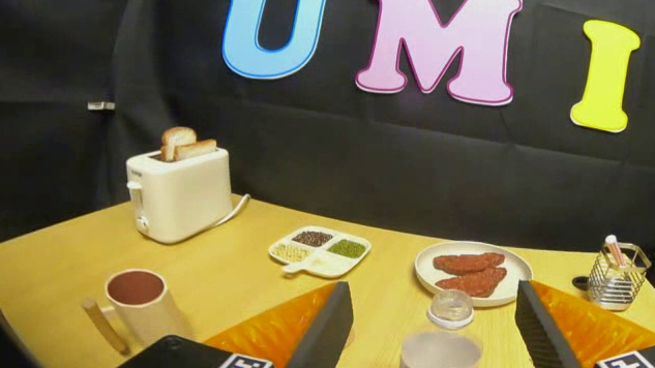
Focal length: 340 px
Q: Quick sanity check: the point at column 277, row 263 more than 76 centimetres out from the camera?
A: No.
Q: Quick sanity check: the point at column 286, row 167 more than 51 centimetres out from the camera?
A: Yes.
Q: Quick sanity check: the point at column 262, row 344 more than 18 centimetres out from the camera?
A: No.
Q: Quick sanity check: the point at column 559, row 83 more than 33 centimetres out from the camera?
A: Yes.
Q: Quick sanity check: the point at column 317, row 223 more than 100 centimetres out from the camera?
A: No.
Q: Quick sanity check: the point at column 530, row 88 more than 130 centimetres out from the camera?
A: No.
